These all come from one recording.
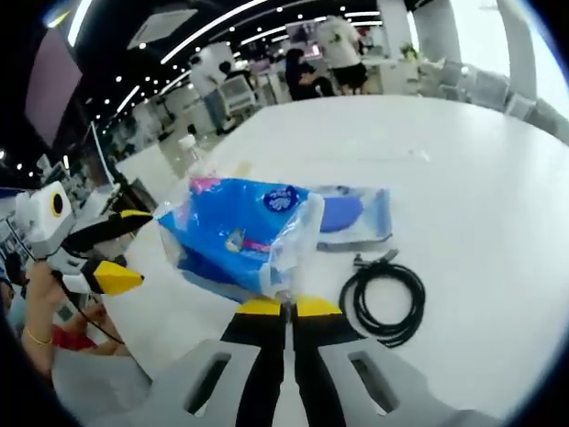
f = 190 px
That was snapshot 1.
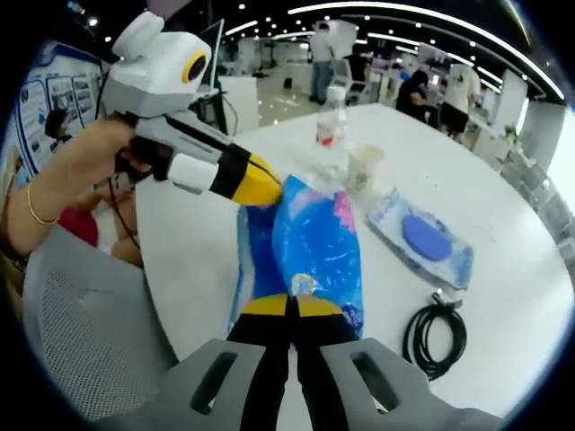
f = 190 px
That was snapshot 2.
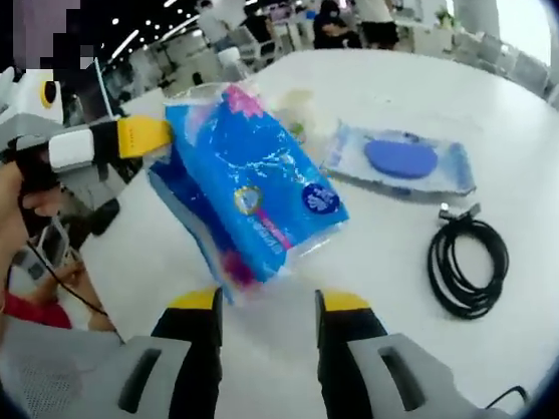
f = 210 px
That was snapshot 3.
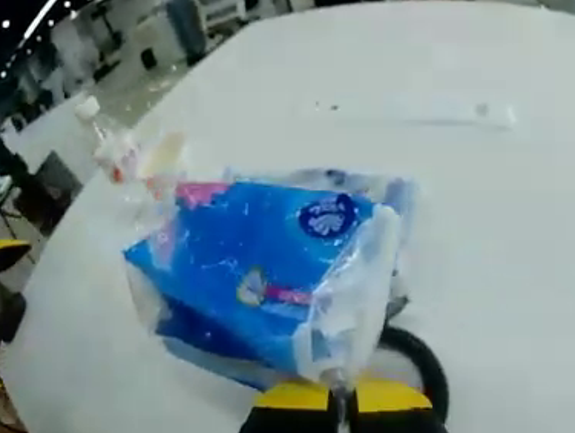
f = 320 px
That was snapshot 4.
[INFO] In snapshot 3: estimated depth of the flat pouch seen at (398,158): 24.9 centimetres
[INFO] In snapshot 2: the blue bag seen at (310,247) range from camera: 14.4 centimetres
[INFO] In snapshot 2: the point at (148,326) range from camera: 16.5 centimetres
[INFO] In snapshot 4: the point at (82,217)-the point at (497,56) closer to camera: the point at (497,56)
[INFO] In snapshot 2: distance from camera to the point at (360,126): 58.7 centimetres
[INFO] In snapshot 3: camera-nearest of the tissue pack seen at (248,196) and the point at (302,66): the tissue pack seen at (248,196)
